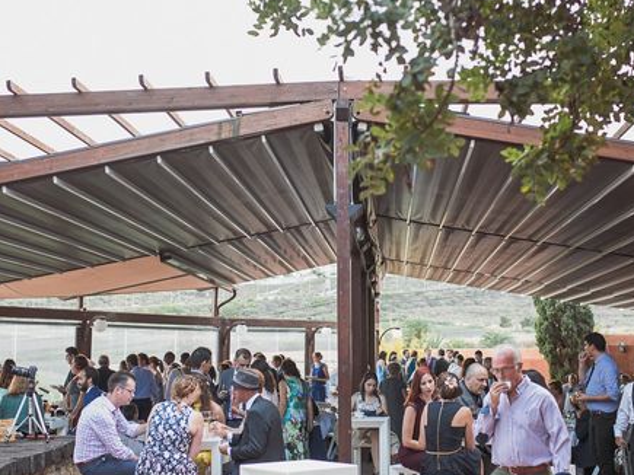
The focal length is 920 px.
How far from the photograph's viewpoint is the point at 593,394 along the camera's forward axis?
8.82 meters

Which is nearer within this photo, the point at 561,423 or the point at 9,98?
the point at 561,423

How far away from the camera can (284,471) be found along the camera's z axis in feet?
15.6

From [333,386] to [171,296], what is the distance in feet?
125

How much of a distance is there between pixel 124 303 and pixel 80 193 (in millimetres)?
36300

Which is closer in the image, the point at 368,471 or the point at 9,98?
the point at 9,98

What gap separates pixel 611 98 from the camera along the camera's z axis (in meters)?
2.51

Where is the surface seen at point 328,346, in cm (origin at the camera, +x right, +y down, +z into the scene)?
(33, 304, 2577)

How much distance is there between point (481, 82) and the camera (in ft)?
7.43

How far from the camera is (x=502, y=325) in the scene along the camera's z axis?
54958mm

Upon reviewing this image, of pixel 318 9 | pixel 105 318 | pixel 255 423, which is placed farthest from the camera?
pixel 105 318

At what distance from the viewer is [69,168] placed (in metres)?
8.12

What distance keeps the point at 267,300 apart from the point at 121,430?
160ft

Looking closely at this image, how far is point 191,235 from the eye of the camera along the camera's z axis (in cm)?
1278

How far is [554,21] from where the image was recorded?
2.55 metres

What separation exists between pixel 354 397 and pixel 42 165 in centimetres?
475

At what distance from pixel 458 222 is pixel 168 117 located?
488 cm

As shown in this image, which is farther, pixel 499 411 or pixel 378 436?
pixel 378 436

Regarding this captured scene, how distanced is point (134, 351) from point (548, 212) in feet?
32.5

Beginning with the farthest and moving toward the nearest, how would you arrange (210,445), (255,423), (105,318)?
(105,318) → (210,445) → (255,423)

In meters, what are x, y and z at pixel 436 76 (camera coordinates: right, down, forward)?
(0.27, -0.36, 2.05)

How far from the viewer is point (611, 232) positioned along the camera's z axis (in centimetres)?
1140

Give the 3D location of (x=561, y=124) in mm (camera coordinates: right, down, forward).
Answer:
(627, -289, 2330)
